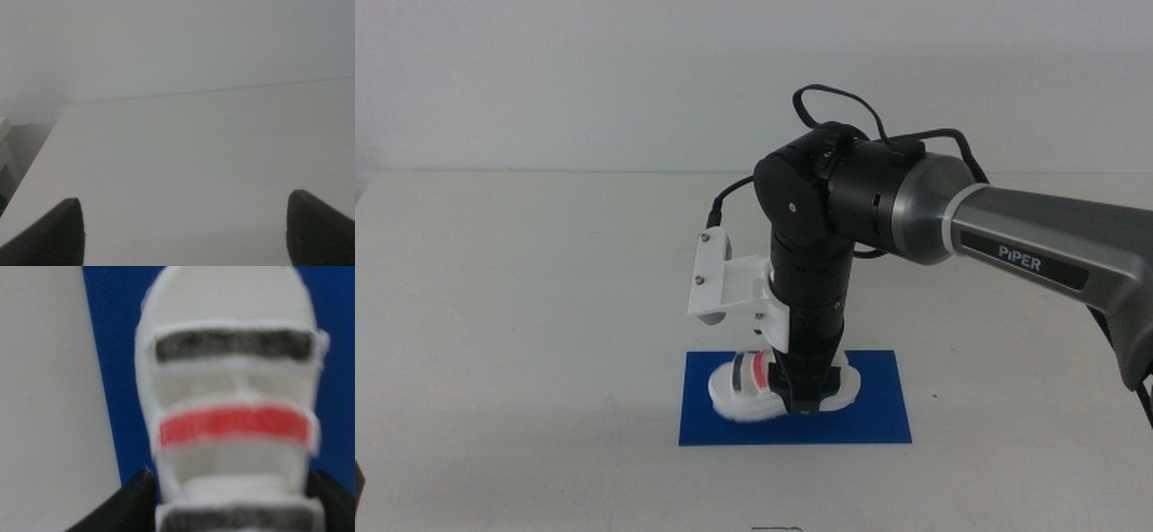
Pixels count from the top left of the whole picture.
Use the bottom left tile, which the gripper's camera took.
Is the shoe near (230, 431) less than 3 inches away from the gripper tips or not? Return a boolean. True
